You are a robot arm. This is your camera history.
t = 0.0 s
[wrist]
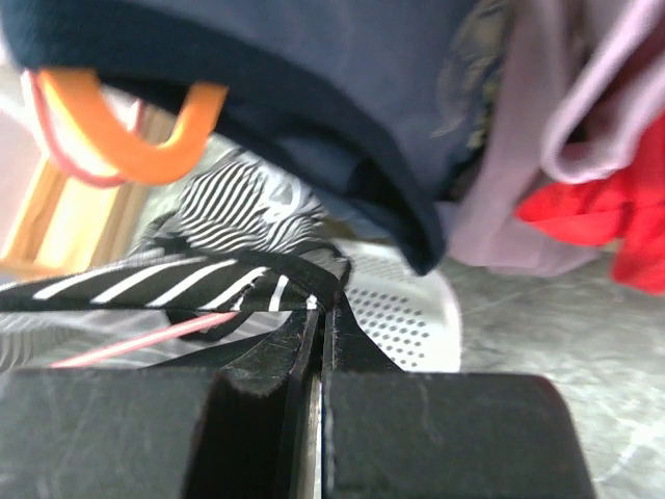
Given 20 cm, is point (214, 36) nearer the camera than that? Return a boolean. True
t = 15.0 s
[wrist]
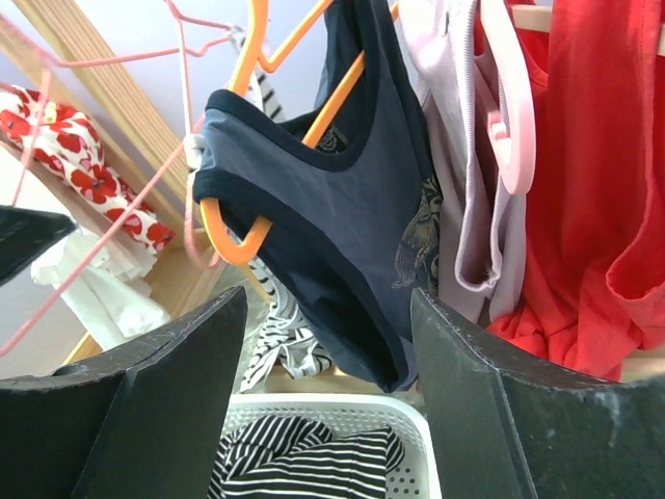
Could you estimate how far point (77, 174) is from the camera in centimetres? The distance from the camera to point (77, 174) comes out to 56.2 cm.
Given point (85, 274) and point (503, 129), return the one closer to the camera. Comparing point (85, 274) and point (503, 129), the smaller distance from the camera belongs to point (503, 129).
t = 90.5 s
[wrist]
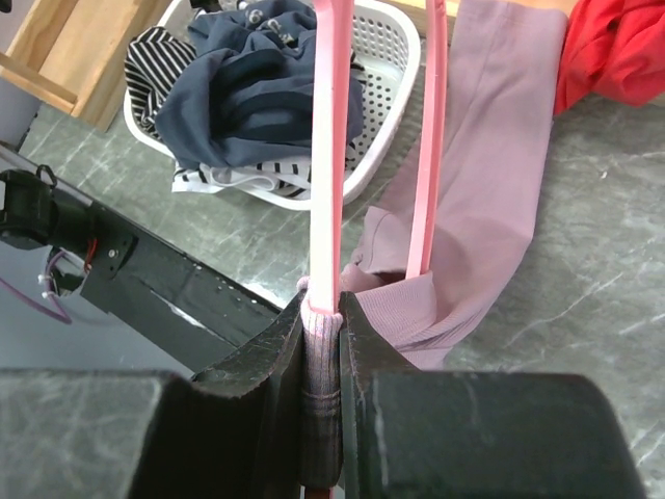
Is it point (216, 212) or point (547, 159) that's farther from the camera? Between point (547, 159) and point (216, 212), the one that lies farther from the camera is point (216, 212).
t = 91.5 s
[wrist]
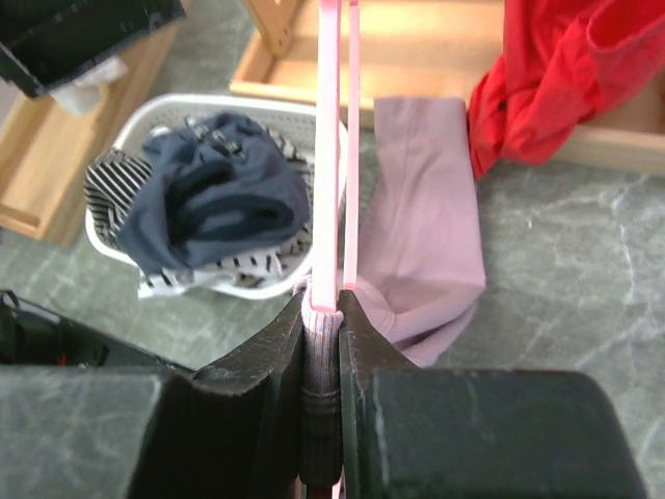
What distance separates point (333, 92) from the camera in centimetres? The distance from the camera to point (333, 92) is 12.8 cm.
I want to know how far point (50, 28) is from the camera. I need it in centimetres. Point (50, 28) sits 18.5 cm from the camera.
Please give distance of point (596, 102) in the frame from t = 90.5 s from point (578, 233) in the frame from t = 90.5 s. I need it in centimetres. Point (596, 102) in the frame from t = 90.5 s and point (578, 233) in the frame from t = 90.5 s are 14.3 cm apart.
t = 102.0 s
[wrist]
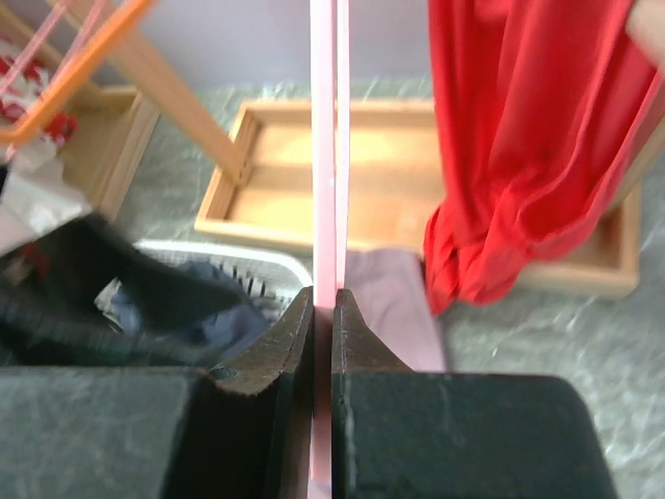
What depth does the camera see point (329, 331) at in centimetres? Point (329, 331) sits 11.7 cm from the camera.
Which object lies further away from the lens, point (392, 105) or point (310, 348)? Between point (392, 105) and point (310, 348), the one lying at greater depth is point (392, 105).
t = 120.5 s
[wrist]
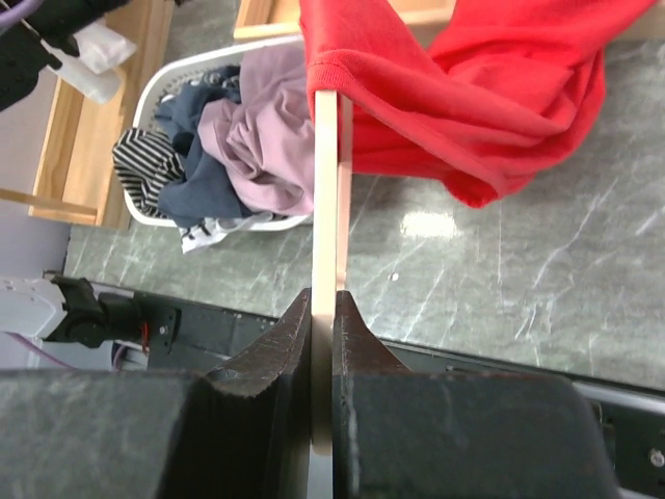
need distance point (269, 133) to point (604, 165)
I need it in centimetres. From point (269, 133) to point (604, 165) it is 33.6 cm.
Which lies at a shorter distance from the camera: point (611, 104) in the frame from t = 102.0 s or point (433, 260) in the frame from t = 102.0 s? Measured from the camera, the closer of point (611, 104) in the frame from t = 102.0 s and point (433, 260) in the frame from t = 102.0 s is point (611, 104) in the frame from t = 102.0 s.
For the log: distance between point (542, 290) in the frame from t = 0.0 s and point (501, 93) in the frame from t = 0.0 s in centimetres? Point (542, 290) in the frame from t = 0.0 s and point (501, 93) in the frame from t = 0.0 s are 20.0 cm apart.
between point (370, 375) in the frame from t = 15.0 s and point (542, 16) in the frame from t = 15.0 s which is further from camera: Of the two, point (370, 375) in the frame from t = 15.0 s and point (542, 16) in the frame from t = 15.0 s, the farther is point (370, 375) in the frame from t = 15.0 s.
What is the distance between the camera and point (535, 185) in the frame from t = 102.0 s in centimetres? From the lens, point (535, 185) in the frame from t = 102.0 s is about 37.8 cm away.
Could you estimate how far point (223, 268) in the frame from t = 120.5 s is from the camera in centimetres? The depth of point (223, 268) in the frame from t = 120.5 s is 60.8 cm.
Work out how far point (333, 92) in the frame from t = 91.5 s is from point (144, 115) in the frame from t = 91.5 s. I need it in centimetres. Between point (333, 92) in the frame from t = 91.5 s and point (144, 115) in the frame from t = 91.5 s, the distance is 53.6 cm.
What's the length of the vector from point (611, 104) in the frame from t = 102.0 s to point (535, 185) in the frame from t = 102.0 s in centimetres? Point (611, 104) in the frame from t = 102.0 s and point (535, 185) in the frame from t = 102.0 s are 15.5 cm apart.
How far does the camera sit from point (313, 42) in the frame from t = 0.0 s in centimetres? Looking through the camera, point (313, 42) in the frame from t = 0.0 s is about 15.7 cm away.
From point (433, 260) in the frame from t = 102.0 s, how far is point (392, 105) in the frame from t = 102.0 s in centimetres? Point (433, 260) in the frame from t = 102.0 s and point (392, 105) in the frame from t = 102.0 s sit about 26.5 cm from each other.
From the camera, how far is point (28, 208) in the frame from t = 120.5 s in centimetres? The estimated depth of point (28, 208) in the frame from t = 120.5 s from the camera is 78.5 cm.
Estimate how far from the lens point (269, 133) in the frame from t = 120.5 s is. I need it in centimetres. Measured from the camera, point (269, 133) in the frame from t = 120.5 s is 40.9 cm away.
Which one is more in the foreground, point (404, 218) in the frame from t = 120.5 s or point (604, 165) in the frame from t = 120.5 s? Between point (404, 218) in the frame from t = 120.5 s and point (604, 165) in the frame from t = 120.5 s, the one more in the foreground is point (604, 165) in the frame from t = 120.5 s.
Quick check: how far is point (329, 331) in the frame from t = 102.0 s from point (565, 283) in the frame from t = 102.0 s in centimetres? As the crow flies, point (329, 331) in the frame from t = 102.0 s to point (565, 283) in the frame from t = 102.0 s is 42.9 cm.
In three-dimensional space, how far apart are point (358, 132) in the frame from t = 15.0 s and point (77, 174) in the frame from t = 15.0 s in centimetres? As the crow flies, point (358, 132) in the frame from t = 15.0 s to point (77, 174) in the frame from t = 15.0 s is 42.7 cm.
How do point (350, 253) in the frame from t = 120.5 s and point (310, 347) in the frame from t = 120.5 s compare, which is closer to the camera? Measured from the camera, the closer of point (350, 253) in the frame from t = 120.5 s and point (310, 347) in the frame from t = 120.5 s is point (310, 347) in the frame from t = 120.5 s.
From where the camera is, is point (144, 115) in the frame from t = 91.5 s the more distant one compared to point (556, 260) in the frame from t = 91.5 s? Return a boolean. True
